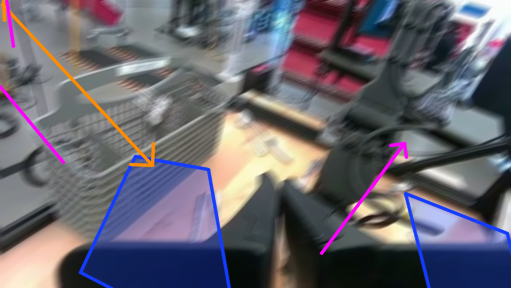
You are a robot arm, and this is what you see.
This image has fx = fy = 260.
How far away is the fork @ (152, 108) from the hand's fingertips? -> Roughly 39.1 centimeters
